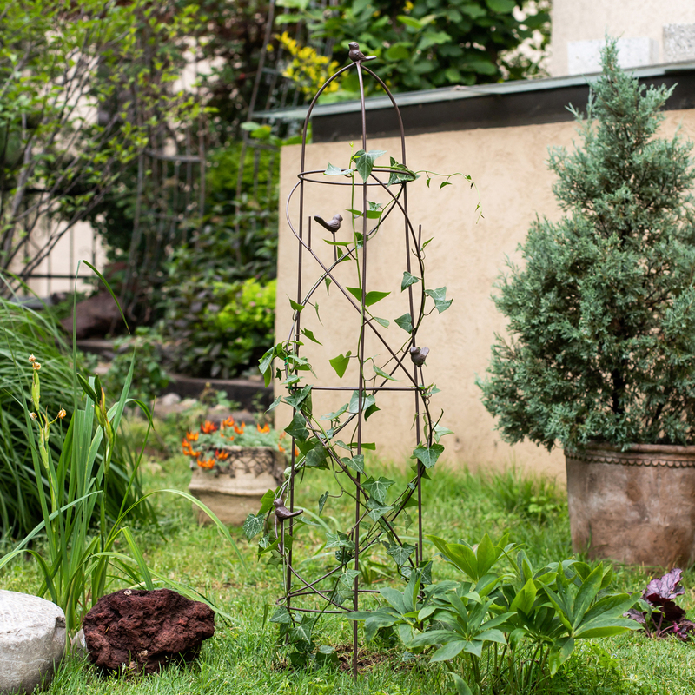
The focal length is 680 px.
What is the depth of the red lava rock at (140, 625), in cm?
198.7
